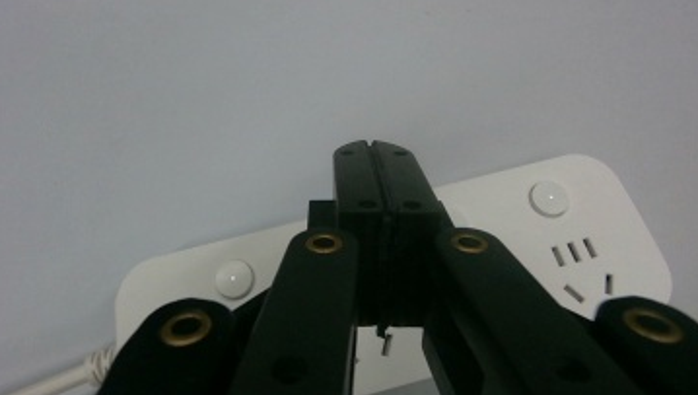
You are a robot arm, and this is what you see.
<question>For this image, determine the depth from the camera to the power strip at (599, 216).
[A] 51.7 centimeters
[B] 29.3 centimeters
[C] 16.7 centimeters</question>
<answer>[C] 16.7 centimeters</answer>
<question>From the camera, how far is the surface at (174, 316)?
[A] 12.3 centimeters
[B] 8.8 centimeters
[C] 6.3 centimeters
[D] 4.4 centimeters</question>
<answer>[C] 6.3 centimeters</answer>
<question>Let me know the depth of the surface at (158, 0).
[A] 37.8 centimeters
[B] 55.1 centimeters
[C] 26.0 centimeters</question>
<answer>[C] 26.0 centimeters</answer>
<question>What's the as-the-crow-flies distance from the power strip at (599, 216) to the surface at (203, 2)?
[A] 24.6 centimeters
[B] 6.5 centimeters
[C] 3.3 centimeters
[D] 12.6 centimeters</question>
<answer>[A] 24.6 centimeters</answer>
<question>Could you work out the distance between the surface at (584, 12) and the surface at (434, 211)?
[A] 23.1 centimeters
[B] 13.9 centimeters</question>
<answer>[A] 23.1 centimeters</answer>
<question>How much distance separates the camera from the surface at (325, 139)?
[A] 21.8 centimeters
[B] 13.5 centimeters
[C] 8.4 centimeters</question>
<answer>[A] 21.8 centimeters</answer>
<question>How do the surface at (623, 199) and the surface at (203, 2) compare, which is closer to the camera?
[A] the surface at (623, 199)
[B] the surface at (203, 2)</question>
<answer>[A] the surface at (623, 199)</answer>
